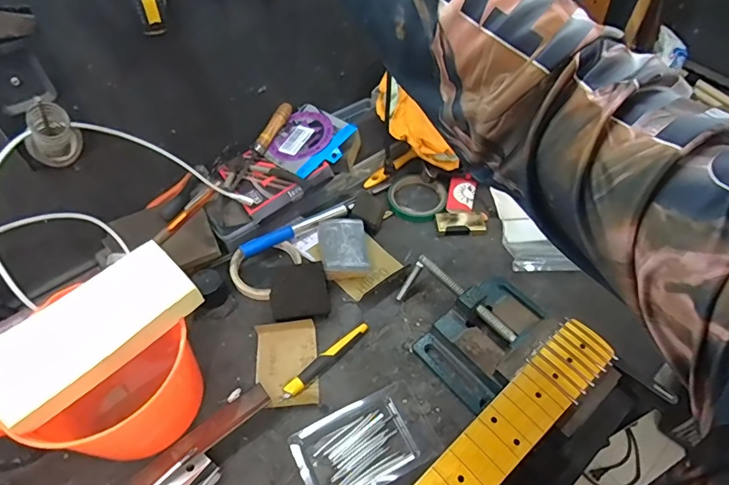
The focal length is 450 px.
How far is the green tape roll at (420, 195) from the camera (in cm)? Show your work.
Edges: (387, 198), (446, 198)
Physical span parallel to the image plane ≈ 9.0 cm
Apparent span = 446 - 387 = 59 px
Distance = focal length × physical span / apparent span = 450 × 9.0 / 59 = 68.6 cm
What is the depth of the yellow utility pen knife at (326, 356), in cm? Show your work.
Edges: (283, 398), (366, 323)
Physical span parallel to the image plane ≈ 12.9 cm
Apparent span = √((366 - 283)² + (398 - 323)²) = 112 px
Distance = focal length × physical span / apparent span = 450 × 12.9 / 112 = 51.8 cm
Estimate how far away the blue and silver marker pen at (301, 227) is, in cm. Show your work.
Edges: (241, 252), (353, 203)
Physical span parallel to the image plane ≈ 17.3 cm
Apparent span = √((353 - 241)² + (252 - 203)²) = 122 px
Distance = focal length × physical span / apparent span = 450 × 17.3 / 122 = 63.8 cm
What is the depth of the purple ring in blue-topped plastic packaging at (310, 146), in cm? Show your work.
Edges: (326, 112), (293, 173)
Physical span parallel to the image plane ≈ 9.9 cm
Apparent span = √((326 - 293)² + (173 - 112)²) = 69 px
Distance = focal length × physical span / apparent span = 450 × 9.9 / 69 = 64.6 cm
